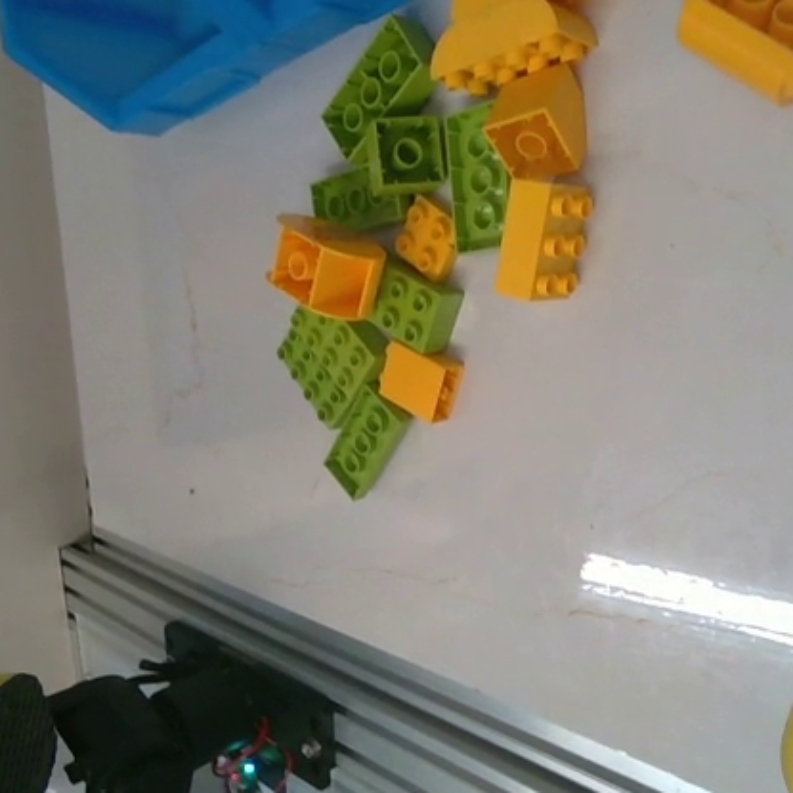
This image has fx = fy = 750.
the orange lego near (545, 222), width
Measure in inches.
~1.4 in
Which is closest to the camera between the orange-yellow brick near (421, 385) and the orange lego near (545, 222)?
The orange lego
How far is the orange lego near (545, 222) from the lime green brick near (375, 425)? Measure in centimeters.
~16.0 cm
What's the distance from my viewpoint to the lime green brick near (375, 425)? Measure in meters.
~0.419 m
